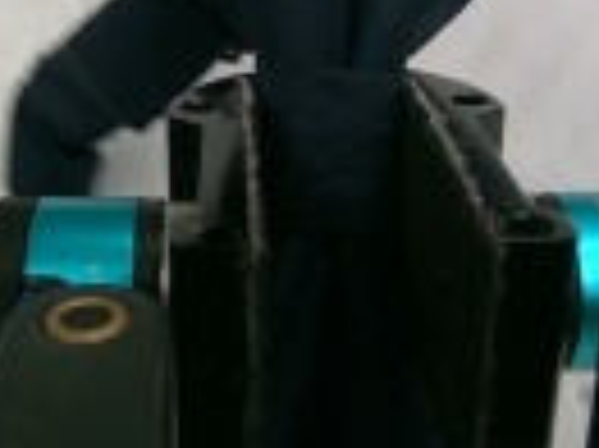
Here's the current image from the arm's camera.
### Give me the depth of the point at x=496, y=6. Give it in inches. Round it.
It's about 7 inches away.

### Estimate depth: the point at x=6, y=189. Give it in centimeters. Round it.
19 centimeters, roughly.

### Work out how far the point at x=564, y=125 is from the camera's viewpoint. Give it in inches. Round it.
Maybe 7 inches.

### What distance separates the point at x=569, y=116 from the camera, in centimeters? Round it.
The point at x=569, y=116 sits about 18 centimeters away.

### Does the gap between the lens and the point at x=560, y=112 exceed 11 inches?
no

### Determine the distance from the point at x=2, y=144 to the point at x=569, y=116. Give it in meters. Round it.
That's roughly 0.11 meters.

